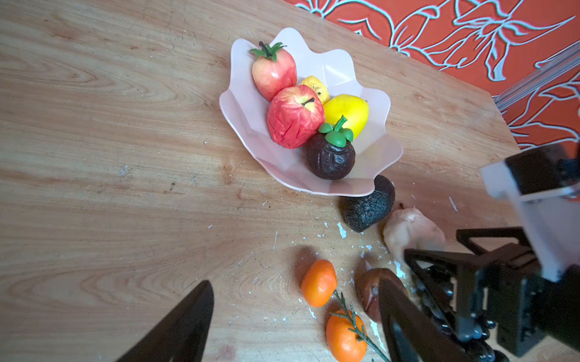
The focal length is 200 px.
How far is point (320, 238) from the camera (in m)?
0.260
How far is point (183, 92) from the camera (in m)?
0.277
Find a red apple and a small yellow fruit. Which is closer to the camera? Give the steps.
Red apple: at (294, 117), depth ≈ 23.8 cm
Small yellow fruit: at (349, 106), depth ≈ 27.5 cm
Depths: 23.8 < 27.5
Closer to the camera: red apple
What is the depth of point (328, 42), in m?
0.456
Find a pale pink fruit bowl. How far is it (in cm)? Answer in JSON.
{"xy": [244, 104], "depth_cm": 25.5}
